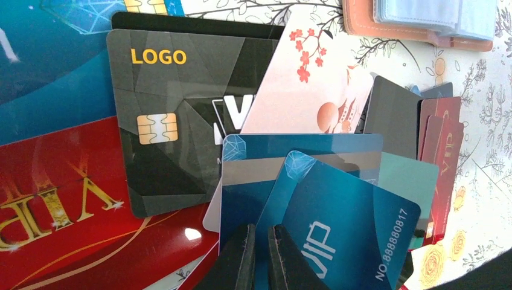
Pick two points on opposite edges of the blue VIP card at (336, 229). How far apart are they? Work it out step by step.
Actual size ≈ 5.5 cm
Opposite edges: (268, 198), (404, 260)
Apparent size = √((404 − 268)² + (260 − 198)²) = 149 px
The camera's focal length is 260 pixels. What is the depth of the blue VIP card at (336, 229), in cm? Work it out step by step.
Distance from the camera = focal length × actual size ÷ apparent size = 260 × 5.5 ÷ 149 = 9.6 cm
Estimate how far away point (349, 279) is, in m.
0.095
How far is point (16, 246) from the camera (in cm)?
6.3
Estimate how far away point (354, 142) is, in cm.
11.9
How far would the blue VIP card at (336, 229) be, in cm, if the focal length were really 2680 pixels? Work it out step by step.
Distance from the camera = focal length × actual size ÷ apparent size = 2680 × 5.5 ÷ 149 = 98.9 cm
